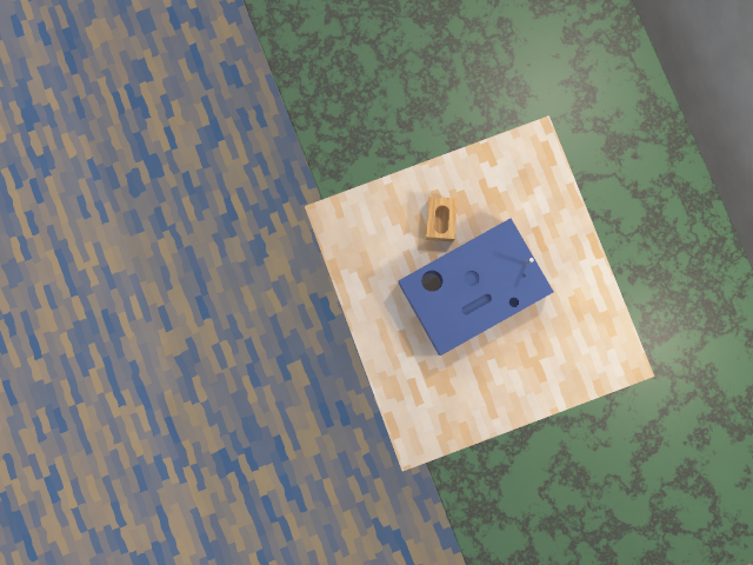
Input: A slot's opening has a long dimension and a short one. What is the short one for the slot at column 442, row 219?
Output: 23 mm
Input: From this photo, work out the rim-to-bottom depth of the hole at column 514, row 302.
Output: 15 mm
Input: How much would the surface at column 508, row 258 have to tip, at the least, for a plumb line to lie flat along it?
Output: 90 deg
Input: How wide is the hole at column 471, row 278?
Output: 24 mm
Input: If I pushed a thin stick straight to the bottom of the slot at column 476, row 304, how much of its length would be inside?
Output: 8 mm
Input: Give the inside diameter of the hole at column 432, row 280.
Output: 33 mm
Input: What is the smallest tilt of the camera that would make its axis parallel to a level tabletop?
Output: 85 deg
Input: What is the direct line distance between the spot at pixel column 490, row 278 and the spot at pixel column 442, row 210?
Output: 140 mm
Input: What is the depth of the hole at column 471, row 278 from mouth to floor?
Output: 7 mm
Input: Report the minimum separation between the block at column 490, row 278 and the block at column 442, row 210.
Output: 15 mm
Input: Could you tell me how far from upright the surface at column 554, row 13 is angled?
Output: 90 deg
